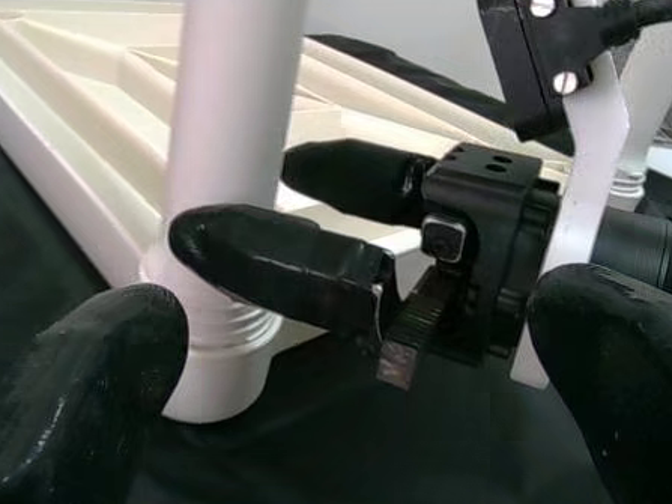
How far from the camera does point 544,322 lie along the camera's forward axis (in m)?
0.10

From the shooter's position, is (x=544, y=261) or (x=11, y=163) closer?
(x=544, y=261)

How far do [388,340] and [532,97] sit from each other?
72 mm

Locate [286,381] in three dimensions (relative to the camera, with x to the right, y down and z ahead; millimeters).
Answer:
(-18, 47, 225)

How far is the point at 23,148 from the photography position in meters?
0.29

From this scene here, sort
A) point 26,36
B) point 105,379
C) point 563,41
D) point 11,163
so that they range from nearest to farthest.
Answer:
point 105,379 < point 563,41 < point 11,163 < point 26,36

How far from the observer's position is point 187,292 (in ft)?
0.61

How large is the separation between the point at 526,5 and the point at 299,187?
9.9cm

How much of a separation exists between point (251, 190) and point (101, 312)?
0.11 m

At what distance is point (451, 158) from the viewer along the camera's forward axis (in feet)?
0.62

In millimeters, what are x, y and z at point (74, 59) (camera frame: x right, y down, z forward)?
(-183, -134, 409)

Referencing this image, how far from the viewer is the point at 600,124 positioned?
0.498 ft

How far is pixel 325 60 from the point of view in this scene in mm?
504

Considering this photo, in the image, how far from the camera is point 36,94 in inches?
13.58

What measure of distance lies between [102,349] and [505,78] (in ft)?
0.41

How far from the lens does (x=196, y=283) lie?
18.5cm

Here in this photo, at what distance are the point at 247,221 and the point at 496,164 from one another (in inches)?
2.99

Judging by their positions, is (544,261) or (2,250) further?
(2,250)

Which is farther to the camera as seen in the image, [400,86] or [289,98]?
[400,86]

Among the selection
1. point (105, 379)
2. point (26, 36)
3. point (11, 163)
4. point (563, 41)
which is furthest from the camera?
point (26, 36)

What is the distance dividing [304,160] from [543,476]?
0.455 feet

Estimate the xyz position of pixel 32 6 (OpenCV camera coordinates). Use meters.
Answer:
(-0.244, -0.197, 0.465)

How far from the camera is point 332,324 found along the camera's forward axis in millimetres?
162
